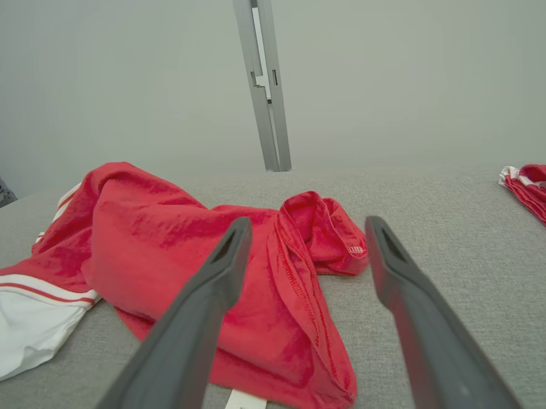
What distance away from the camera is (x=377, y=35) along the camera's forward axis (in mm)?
602

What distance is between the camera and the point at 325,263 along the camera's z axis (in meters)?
0.253

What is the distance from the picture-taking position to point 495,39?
553mm

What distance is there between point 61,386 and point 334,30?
72.3 cm

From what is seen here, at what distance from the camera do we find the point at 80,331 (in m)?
0.255

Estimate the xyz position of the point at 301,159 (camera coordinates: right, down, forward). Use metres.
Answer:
(0.079, -0.127, 0.792)

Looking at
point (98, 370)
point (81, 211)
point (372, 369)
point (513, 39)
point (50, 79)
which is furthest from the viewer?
point (50, 79)

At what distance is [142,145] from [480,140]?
36.40 inches

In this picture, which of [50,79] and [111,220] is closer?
[111,220]

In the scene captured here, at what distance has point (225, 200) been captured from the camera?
0.410m

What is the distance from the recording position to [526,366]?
0.548 ft

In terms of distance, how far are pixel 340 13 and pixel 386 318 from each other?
0.637 meters

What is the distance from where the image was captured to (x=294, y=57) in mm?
662

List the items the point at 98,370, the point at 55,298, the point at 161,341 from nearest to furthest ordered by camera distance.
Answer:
1. the point at 161,341
2. the point at 98,370
3. the point at 55,298

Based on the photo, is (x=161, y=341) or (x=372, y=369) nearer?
(x=161, y=341)

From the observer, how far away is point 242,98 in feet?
2.421

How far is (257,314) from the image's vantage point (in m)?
0.219

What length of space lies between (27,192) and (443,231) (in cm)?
131.3

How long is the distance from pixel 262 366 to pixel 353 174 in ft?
1.045

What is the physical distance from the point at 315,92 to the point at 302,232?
20.22 inches

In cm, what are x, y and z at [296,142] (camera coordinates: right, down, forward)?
(6.3, -16.8, 77.0)

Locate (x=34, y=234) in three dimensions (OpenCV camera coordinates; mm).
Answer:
(-337, 42, 419)

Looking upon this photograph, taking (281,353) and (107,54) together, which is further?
(107,54)
